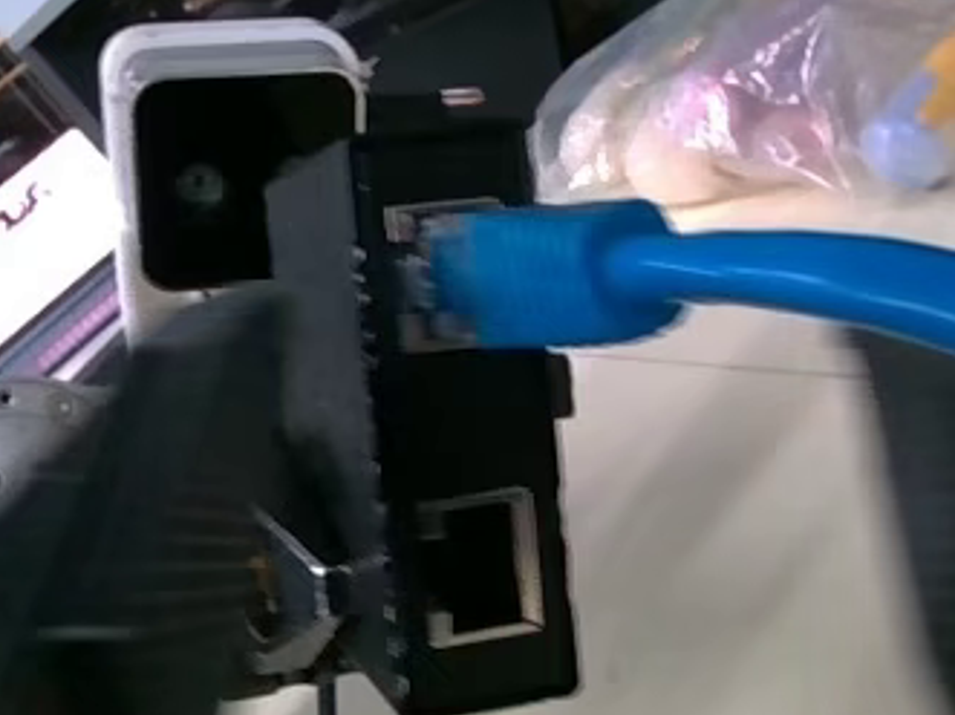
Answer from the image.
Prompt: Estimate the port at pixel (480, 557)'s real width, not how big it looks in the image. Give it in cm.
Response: 1.3

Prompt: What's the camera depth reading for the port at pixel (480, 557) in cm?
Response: 12.8

